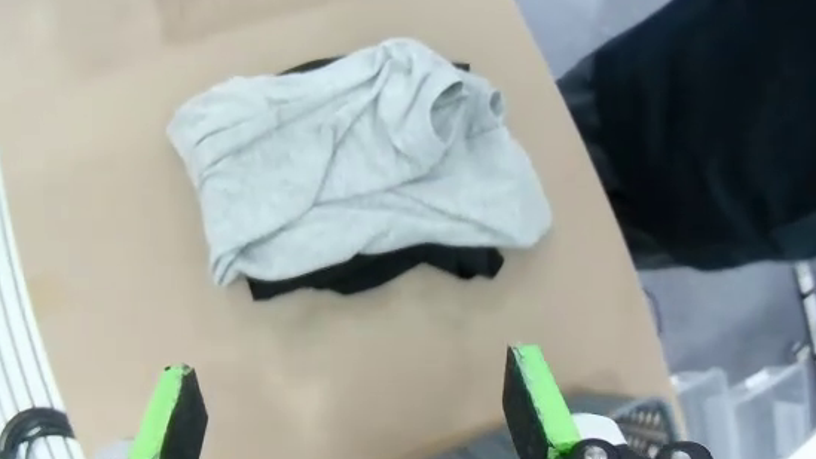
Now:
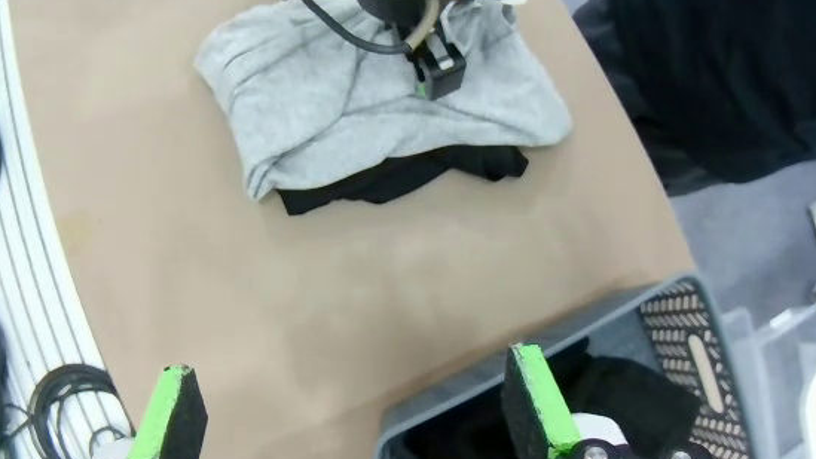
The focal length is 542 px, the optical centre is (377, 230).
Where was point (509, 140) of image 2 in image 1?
[485, 241]
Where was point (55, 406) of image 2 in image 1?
[24, 445]
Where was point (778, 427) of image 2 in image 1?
out of view
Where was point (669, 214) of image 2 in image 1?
[645, 314]
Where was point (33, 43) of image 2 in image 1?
[9, 89]
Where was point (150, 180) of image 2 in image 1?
[119, 250]
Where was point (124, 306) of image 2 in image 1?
[89, 374]
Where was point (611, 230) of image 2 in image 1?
[583, 330]
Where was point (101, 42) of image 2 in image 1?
[77, 96]
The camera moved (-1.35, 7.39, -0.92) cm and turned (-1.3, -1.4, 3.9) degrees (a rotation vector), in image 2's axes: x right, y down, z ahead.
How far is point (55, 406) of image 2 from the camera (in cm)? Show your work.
In image 1: (24, 445)
Lens distortion: too large to triangulate
Estimated depth ≈ 60.0 cm
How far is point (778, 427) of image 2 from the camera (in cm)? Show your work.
In image 1: out of view, so can't triangulate
Estimated depth ≈ 135.8 cm
